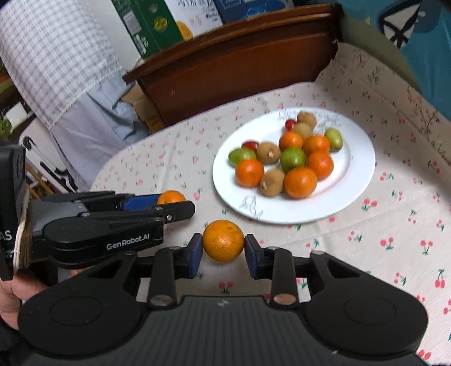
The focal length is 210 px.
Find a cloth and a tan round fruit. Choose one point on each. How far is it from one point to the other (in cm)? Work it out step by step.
Cloth: pixel (393, 233), depth ≈ 13.8 cm
Tan round fruit: pixel (271, 183), depth ≈ 20.7 cm
Offset in the image plane ≈ 11.3 cm
Depth offset = 20.7 − 13.8 = 6.9 cm
Total distance = √(offset in the image plane² + depth offset²) = √(11.3² + 6.9²) = 13.2 cm
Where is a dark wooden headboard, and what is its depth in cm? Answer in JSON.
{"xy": [265, 52], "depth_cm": 34.4}
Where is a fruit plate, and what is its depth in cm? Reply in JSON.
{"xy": [354, 162], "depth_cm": 19.9}
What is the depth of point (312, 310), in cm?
4.9
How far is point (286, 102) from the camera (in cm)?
34.7
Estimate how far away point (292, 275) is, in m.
0.07
